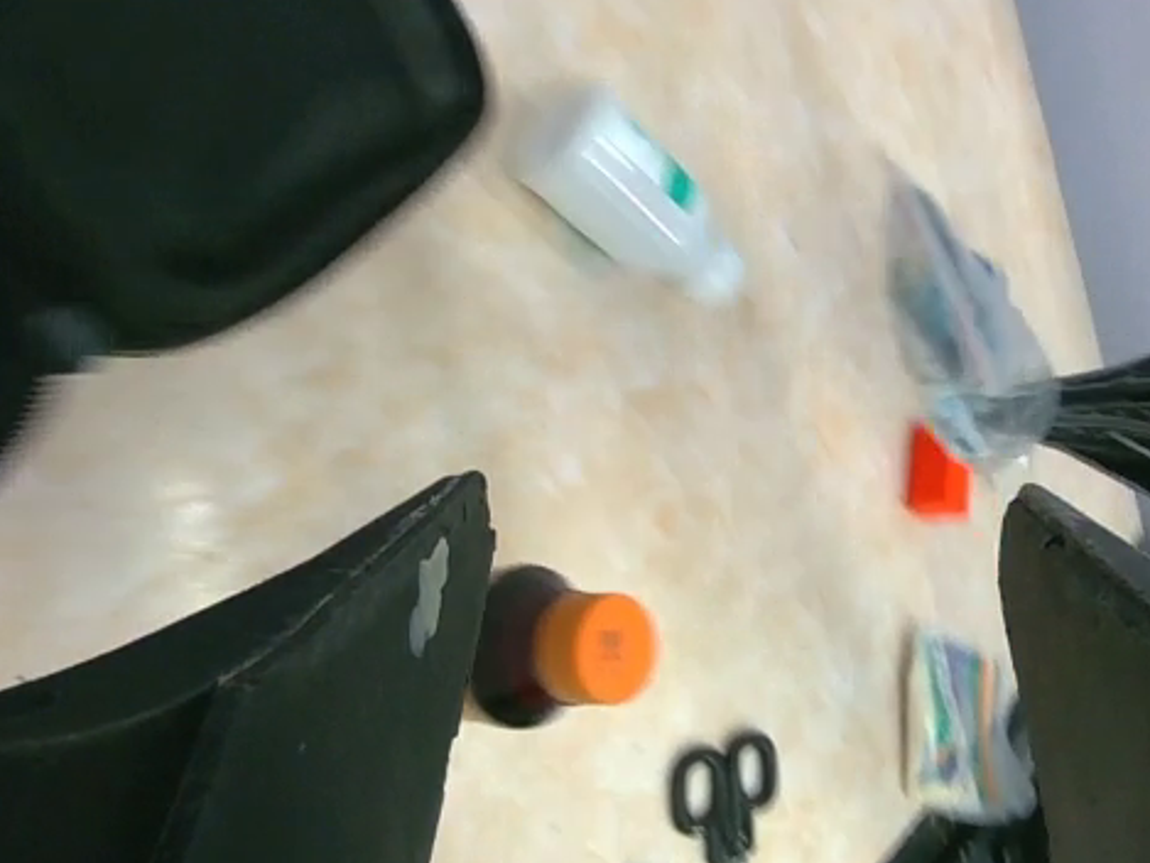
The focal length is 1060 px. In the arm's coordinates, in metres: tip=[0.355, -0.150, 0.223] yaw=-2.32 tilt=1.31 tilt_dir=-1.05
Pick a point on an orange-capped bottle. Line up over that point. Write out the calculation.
Orange-capped bottle: pixel (562, 655)
Spot straight below the gripper: (155, 600)
Gap right in the image ≈ 0.066 m
Gap up in the image ≈ -0.014 m
Image right, in the arm's axes = (cos(yaw), sin(yaw)) = (cos(-2.32), sin(-2.32)) = (-0.681, -0.732)
Image up, in the arm's axes = (-sin(yaw), cos(yaw)) = (0.732, -0.681)
Move = gap right × image right + gap up × image up = 0.066 × (-0.681, -0.732) + (-0.014) × (0.732, -0.681) = (-0.055, -0.039) m
Target = tip + move = (0.355, -0.150) + (-0.055, -0.039) = (0.300, -0.189) m
Distance to move = √((-0.055)² + (-0.039)²) = 0.067 m
Already lined up (within 0.02 m)? 0.067 ≥ 0.02, so no
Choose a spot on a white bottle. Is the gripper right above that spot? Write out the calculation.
White bottle: pixel (599, 167)
Spot straight below the gripper: (155, 600)
Gap right in the image ≈ 0.109 m
Gap up in the image ≈ 0.157 m
Image right, in the arm's axes = (cos(yaw), sin(yaw)) = (cos(-2.32), sin(-2.32)) = (-0.681, -0.732)
Image up, in the arm's axes = (-sin(yaw), cos(yaw)) = (0.732, -0.681)
Move = gap right × image right + gap up × image up = 0.109 × (-0.681, -0.732) + 0.157 × (0.732, -0.681) = (0.041, -0.187) m
Target = tip + move = (0.355, -0.150) + (0.041, -0.187) = (0.396, -0.337) m
Distance to move = √(0.041² + (-0.187)²) = 0.191 m
Lined up (within 0.02 m)? 0.191 ≥ 0.02, so no
